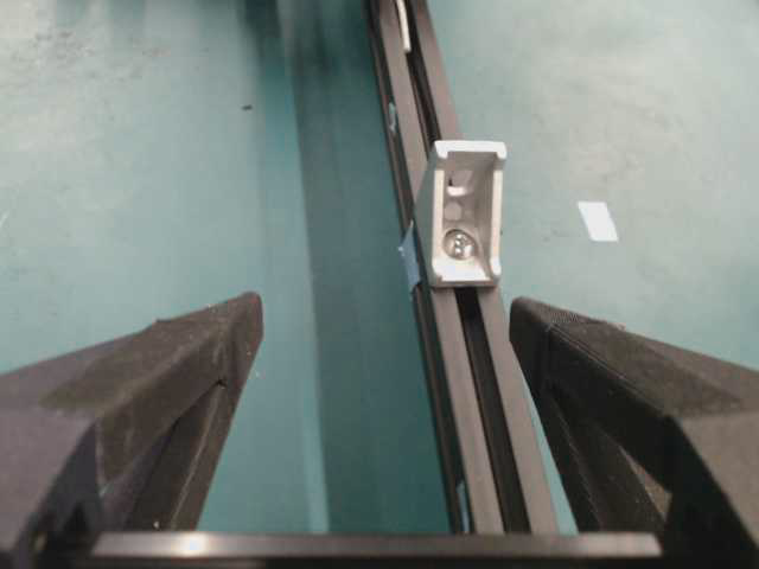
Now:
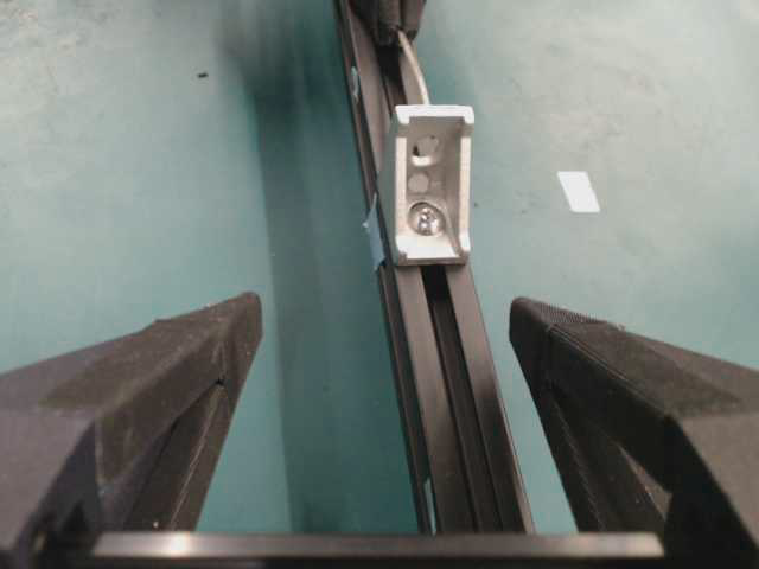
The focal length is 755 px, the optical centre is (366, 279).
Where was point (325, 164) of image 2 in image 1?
[361, 192]
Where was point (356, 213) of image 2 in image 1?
[391, 238]
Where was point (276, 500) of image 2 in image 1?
[317, 504]
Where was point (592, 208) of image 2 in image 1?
[610, 236]
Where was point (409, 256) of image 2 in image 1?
[444, 278]
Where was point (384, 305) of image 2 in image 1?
[419, 324]
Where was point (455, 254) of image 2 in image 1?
[487, 277]
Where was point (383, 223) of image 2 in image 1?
[420, 248]
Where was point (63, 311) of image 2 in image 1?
[120, 324]
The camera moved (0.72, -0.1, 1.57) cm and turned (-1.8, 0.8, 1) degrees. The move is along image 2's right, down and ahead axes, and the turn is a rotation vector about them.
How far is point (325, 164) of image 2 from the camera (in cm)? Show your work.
Same point in image 1: (361, 192)
Lens distortion: small
With the camera's turn undone = (361, 192) rotated by (1.8, -0.8, -1) degrees = (349, 168)
Shift in x = 349 - 325 = 24 px
Pixels from centre = 349 - 366 = -17 px
Depth = (focal length × move right - pixels from centre × move ahead) / shift = (755 × 0.72 - (-17) × 1.57) / 24 = (543.6 - (-26.69)) / 24 = 570.29 / 24 = 23.8 cm
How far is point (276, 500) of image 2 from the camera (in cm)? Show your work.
Same point in image 1: (317, 504)
Lens distortion: small
With the camera's turn undone = (317, 504) rotated by (1.8, -0.8, -1) degrees = (311, 480)
Shift in x = 311 - 276 = 35 px
Pixels from centre = 311 - 366 = -55 px
Depth = (focal length × move right - pixels from centre × move ahead) / shift = (755 × 0.72 - (-55) × 1.57) / 35 = (543.6 - (-86.35)) / 35 = 629.95 / 35 = 18.0 cm
